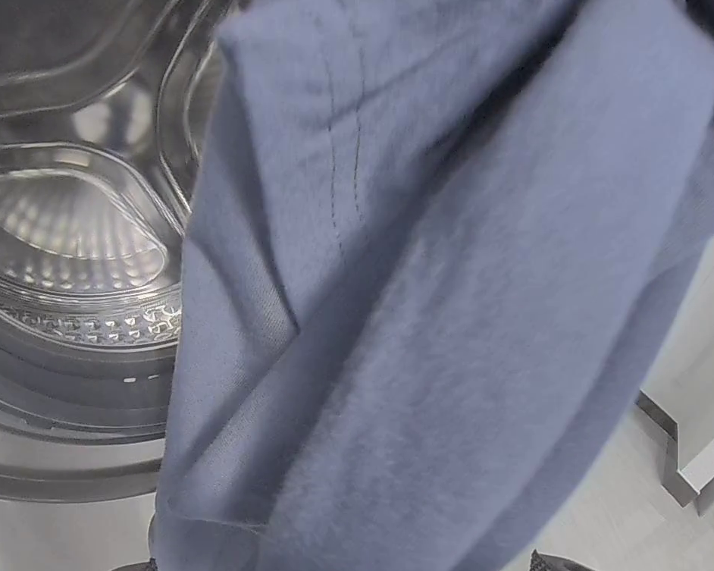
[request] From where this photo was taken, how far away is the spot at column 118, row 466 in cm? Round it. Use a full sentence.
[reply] The spot at column 118, row 466 lies at roughly 24 cm from the camera.
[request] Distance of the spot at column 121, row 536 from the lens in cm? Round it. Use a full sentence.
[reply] The estimated depth of the spot at column 121, row 536 from the camera is 28 cm.
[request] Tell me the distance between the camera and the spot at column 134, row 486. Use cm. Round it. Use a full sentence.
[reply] The estimated depth of the spot at column 134, row 486 from the camera is 26 cm.
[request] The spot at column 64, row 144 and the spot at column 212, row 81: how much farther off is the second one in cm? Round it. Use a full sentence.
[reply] From the camera, the spot at column 212, row 81 is more distant than the spot at column 64, row 144 by 6 cm.
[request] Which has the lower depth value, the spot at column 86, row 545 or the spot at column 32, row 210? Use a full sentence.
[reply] Between the spot at column 86, row 545 and the spot at column 32, row 210, the lens is nearest to the spot at column 86, row 545.
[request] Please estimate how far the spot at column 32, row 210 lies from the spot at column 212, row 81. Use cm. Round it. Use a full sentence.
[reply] Taking depth into account, the spot at column 32, row 210 and the spot at column 212, row 81 are 25 cm apart.
